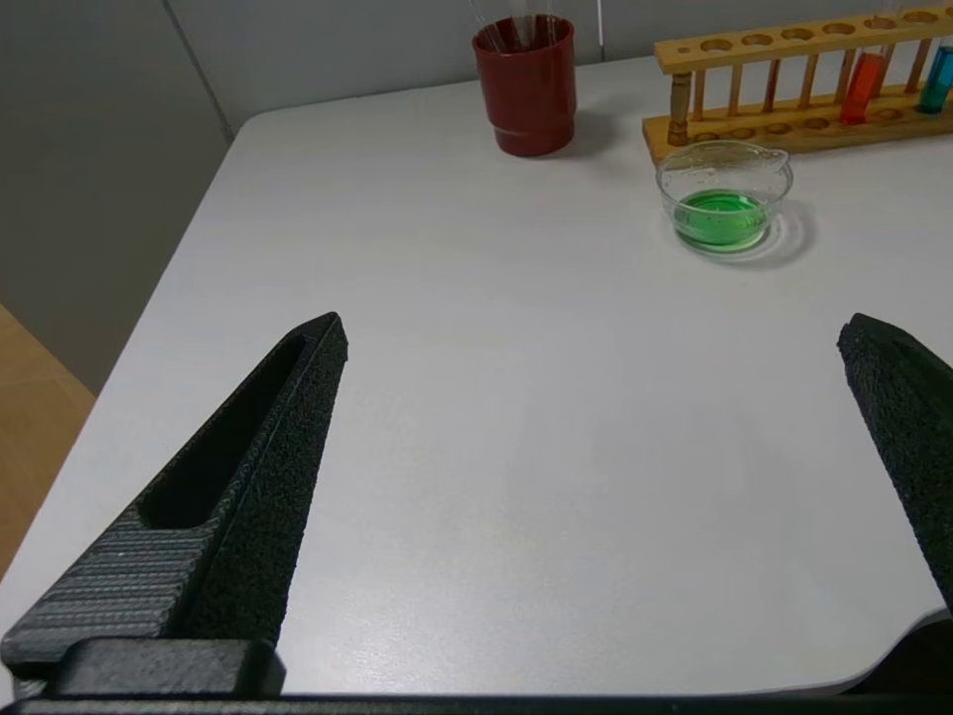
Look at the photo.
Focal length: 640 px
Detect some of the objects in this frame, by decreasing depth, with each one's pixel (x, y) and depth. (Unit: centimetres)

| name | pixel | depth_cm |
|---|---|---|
| dark red cup | [530, 96] | 50.4 |
| red test tube | [866, 77] | 47.7 |
| clear glass bowl | [723, 197] | 46.4 |

